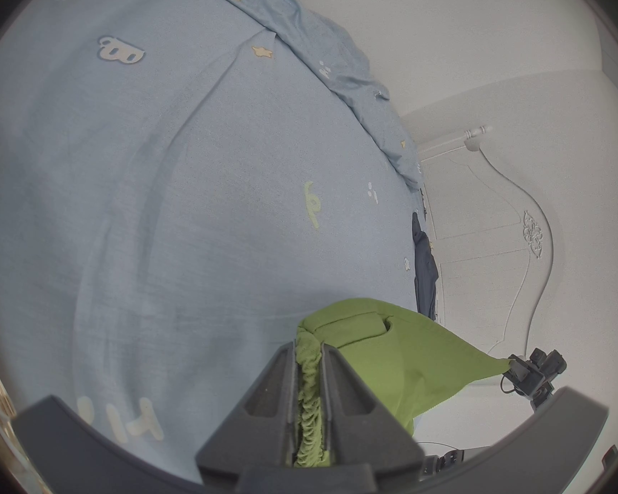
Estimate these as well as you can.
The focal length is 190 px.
[request] The spot at x=440, y=311: how much farther than the spot at x=181, y=358?
1: 117.2 centimetres 2: 69.4 centimetres
[reply] 2
[request] closest to cam between the spot at x=351, y=170 and the spot at x=187, y=358?
1: the spot at x=351, y=170 2: the spot at x=187, y=358
[reply] 2
[request] the depth at the spot at x=234, y=251?
1: 18.9 centimetres 2: 12.1 centimetres 3: 29.4 centimetres 4: 45.8 centimetres
[reply] 2
